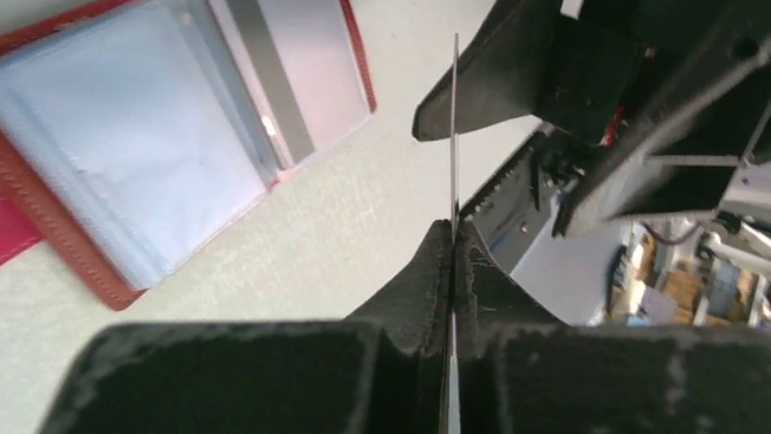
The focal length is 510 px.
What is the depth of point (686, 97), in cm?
15.9
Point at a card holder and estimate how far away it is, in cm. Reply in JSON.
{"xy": [144, 118], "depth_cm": 18.2}
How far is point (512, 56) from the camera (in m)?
0.211
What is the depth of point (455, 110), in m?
0.198
